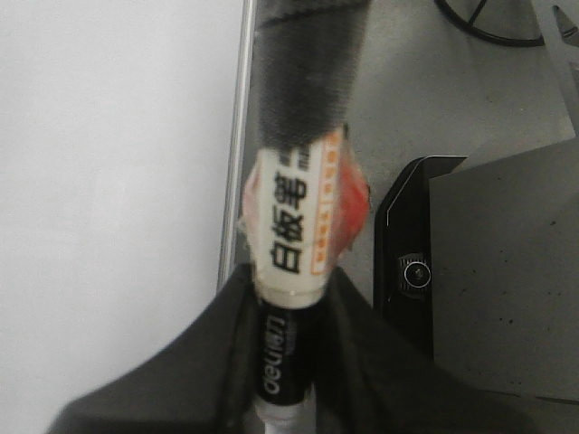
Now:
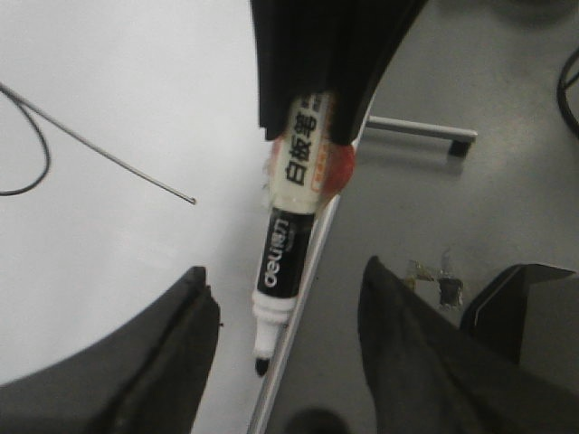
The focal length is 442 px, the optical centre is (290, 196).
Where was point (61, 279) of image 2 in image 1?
out of view
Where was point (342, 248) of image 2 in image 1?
hidden
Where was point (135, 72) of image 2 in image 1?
out of view
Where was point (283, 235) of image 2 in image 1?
moved
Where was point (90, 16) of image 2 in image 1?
out of view
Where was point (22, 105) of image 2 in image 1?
out of view
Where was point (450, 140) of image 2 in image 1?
hidden
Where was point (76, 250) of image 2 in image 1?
out of view
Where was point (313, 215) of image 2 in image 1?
moved
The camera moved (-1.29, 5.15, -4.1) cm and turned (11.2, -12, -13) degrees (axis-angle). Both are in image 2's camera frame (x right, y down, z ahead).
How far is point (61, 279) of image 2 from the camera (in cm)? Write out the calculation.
Same point in image 1: out of view, so can't triangulate
Depth by eye ≈ 28.4 cm
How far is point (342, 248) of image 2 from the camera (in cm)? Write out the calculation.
Same point in image 1: hidden, so can't triangulate
Depth by eye ≈ 125.7 cm
